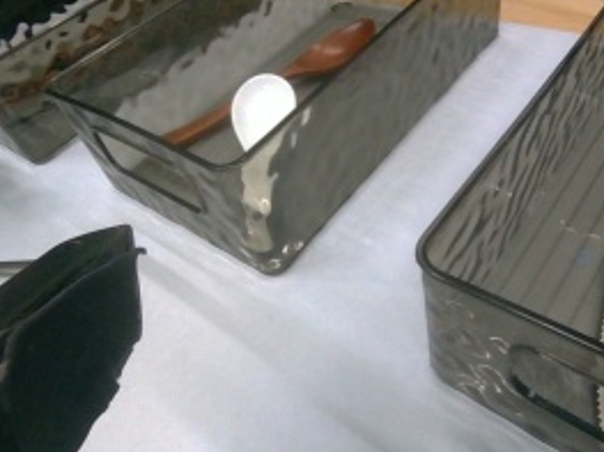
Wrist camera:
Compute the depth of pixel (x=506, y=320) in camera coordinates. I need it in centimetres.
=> 13.2 cm
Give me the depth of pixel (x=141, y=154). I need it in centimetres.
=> 30.2 cm
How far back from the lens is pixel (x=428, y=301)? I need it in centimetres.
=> 15.7 cm
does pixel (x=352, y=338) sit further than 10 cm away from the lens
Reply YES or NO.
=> YES
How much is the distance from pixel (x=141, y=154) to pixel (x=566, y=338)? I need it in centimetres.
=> 25.3 cm
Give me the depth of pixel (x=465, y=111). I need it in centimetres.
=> 30.3 cm
